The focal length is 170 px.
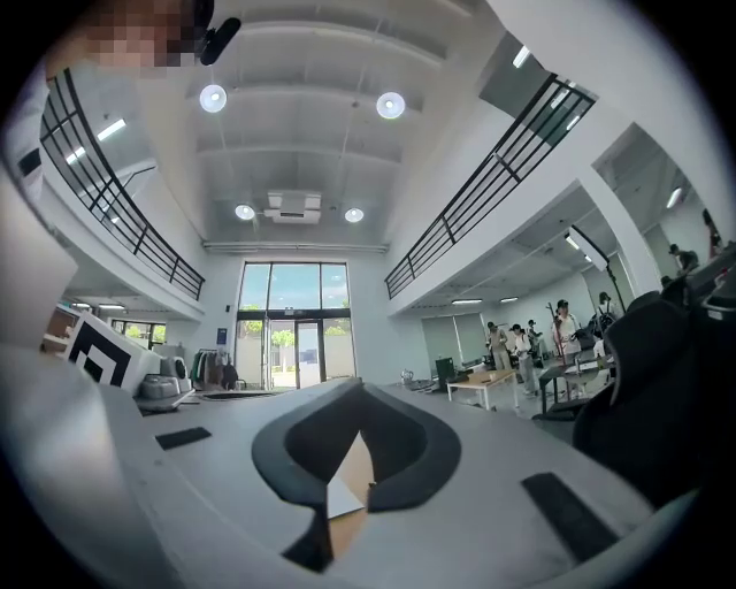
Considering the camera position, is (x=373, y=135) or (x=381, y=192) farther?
(x=381, y=192)

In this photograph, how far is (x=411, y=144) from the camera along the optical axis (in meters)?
3.070

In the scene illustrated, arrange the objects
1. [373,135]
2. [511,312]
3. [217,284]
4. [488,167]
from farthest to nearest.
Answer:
[511,312], [217,284], [373,135], [488,167]

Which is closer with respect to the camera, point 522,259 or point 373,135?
point 522,259

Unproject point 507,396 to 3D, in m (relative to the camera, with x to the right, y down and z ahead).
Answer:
(2.752, 1.969, 2.477)

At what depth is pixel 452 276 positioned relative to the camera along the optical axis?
252.7 centimetres

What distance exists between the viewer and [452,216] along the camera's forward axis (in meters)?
2.581

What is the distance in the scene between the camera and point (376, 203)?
14.989 feet

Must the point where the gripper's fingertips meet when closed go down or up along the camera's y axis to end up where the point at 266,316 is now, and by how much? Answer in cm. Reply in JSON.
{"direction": "down", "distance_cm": 51.1}

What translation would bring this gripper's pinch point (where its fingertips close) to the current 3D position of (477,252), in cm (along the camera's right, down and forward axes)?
(149.0, -59.2, 189.6)

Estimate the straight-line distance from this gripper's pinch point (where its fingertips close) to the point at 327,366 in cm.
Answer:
443.1

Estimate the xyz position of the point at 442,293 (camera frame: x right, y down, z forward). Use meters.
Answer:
(1.712, 0.004, 3.622)

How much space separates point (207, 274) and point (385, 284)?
5.046 metres

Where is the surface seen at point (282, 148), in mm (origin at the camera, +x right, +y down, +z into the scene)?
(-1708, -3024, 2801)

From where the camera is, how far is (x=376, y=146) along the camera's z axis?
10.555 ft

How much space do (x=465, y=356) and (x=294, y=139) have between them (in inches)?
288.09

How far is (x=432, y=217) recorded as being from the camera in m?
3.040

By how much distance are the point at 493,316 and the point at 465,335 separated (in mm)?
1400

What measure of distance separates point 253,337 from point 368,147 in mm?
5234

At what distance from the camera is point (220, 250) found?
386.5cm

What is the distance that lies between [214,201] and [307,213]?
267.8 cm

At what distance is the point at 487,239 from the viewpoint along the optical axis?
1.845m

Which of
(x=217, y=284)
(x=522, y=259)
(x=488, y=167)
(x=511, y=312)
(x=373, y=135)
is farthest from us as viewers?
(x=511, y=312)

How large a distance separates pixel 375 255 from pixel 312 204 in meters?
2.436

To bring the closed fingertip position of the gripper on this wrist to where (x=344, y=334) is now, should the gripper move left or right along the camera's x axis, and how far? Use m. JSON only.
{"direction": "left", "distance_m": 0.515}

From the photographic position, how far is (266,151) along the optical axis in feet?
9.227

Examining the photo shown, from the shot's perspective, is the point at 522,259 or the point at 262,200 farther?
the point at 262,200
